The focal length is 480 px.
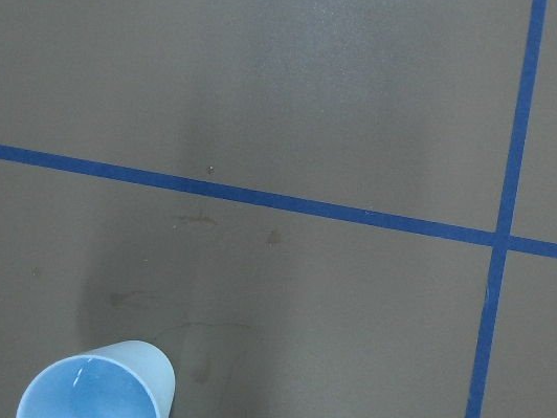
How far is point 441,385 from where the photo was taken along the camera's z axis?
1.090 ft

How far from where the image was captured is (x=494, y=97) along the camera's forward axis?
0.339 m

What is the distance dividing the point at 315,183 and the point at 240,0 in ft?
0.463

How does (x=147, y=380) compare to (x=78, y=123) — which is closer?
(x=147, y=380)

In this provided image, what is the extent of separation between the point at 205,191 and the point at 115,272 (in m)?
0.085

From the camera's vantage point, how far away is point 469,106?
1.112 feet

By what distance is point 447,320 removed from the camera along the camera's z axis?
33.4 centimetres

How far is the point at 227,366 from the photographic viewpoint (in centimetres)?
33.3

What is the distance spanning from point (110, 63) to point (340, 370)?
0.881ft

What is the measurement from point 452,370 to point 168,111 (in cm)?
26.7

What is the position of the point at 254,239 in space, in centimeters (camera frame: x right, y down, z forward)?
(-1.6, 2.1, 33.6)

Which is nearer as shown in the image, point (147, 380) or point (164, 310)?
point (147, 380)

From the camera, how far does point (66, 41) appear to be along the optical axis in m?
0.341

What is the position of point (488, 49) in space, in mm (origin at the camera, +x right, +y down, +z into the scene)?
(148, -112, 340)

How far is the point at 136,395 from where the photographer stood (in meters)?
0.325

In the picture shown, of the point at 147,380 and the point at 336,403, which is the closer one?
the point at 147,380

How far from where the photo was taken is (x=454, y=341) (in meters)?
0.333

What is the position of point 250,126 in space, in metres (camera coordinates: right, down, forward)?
(-0.020, -0.058, 0.339)

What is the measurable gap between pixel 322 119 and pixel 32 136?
0.205 meters

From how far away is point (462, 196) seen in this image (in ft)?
1.105

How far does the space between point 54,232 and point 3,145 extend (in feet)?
0.237
